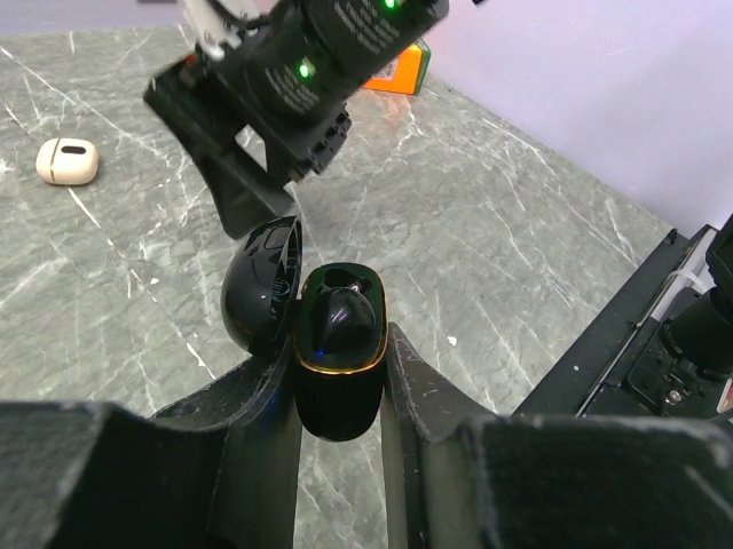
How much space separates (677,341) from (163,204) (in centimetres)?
49.2

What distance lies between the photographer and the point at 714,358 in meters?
0.389

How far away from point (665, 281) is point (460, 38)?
1.685 feet

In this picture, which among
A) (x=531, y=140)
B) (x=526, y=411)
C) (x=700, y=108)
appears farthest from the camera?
(x=531, y=140)

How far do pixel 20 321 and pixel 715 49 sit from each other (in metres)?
0.764

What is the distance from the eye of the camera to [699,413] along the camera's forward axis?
374mm

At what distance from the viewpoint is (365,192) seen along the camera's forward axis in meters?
0.491

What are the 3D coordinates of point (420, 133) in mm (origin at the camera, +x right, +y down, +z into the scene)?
(77, -198, 616)

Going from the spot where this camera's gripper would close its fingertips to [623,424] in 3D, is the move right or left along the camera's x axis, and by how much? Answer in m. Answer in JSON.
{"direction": "right", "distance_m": 0.026}

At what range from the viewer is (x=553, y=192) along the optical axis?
591 mm

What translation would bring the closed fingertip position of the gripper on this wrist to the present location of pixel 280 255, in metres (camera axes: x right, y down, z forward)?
(-0.014, -0.023, -0.042)

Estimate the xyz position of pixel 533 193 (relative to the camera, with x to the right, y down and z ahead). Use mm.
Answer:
(216, -108, 576)

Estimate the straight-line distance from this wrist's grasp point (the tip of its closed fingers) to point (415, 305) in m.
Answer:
0.250

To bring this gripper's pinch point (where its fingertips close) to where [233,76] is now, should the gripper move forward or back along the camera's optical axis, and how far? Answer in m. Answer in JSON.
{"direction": "forward", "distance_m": 0.092}

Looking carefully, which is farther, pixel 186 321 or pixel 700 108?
pixel 700 108

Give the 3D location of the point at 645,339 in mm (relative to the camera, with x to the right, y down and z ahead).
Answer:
(271, 60, 430)

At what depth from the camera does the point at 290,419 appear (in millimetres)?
101

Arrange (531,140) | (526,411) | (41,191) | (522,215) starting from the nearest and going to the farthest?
(526,411), (41,191), (522,215), (531,140)

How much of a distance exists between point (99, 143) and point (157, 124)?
0.225 feet

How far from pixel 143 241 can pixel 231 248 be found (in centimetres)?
7.1

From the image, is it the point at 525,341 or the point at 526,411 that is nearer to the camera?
the point at 526,411

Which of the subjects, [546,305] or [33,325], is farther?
[546,305]

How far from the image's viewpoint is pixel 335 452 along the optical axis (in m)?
0.290

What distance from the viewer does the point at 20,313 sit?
0.999 ft

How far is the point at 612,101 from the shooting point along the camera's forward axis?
0.637 m

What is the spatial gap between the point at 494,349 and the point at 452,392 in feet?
1.020

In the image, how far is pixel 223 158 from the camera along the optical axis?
10.14 inches
